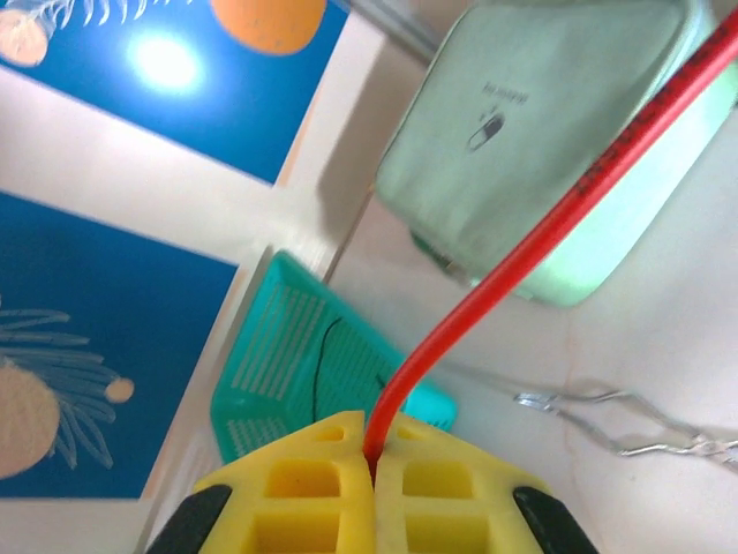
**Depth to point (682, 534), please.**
27.1 cm

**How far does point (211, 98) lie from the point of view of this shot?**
55.8 cm

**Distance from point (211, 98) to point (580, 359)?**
50.3 cm

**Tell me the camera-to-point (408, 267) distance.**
56.1 cm

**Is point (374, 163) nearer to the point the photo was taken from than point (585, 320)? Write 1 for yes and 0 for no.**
0

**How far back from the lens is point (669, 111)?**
4.7 cm

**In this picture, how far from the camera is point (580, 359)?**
35.1 cm

